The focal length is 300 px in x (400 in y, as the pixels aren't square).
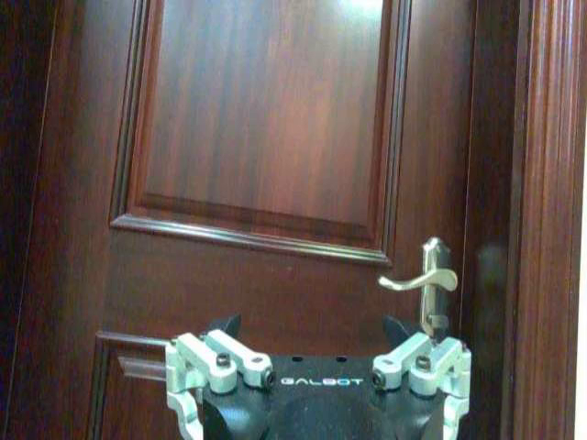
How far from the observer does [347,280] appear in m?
0.46

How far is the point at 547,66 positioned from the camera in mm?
384

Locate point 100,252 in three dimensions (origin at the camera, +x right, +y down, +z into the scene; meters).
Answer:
(-0.301, 0.035, 0.444)

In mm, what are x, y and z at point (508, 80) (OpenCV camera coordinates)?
(291, -149, 417)

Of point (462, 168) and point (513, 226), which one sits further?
point (462, 168)

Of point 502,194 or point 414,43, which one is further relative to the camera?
point 414,43

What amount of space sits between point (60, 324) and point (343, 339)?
42.1 cm

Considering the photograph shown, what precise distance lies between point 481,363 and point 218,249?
15.60 inches

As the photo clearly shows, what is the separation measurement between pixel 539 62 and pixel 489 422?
14.03 inches

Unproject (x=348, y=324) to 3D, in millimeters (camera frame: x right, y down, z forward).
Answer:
(75, 118, 458)

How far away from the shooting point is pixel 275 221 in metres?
0.46

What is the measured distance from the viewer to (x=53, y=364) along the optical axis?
432 millimetres

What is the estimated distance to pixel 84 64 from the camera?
455 mm

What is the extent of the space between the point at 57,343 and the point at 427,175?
59.6 centimetres

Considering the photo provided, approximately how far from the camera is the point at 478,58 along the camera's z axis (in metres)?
0.48

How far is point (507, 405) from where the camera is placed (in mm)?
368

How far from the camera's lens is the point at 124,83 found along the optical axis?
0.46 m

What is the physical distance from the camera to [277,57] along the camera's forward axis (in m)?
0.48

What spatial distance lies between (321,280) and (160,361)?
25.8 centimetres

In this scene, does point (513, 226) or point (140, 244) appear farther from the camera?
point (140, 244)

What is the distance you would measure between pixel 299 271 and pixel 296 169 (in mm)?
120
